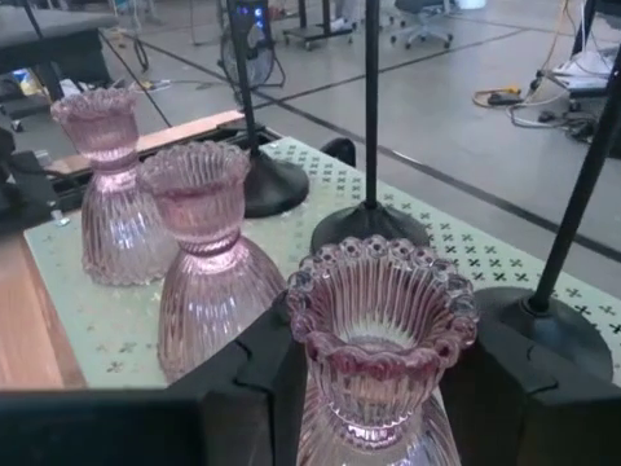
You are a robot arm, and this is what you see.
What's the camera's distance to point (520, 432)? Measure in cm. 6.1 cm or so.
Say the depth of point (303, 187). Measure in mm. Roughly 295 mm.
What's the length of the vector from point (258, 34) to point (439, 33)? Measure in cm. Close to 208.3 cm.
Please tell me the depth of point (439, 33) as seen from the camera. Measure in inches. 175.3 in.
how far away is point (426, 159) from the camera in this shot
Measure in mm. 2405 mm.
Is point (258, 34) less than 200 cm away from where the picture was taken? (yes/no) No
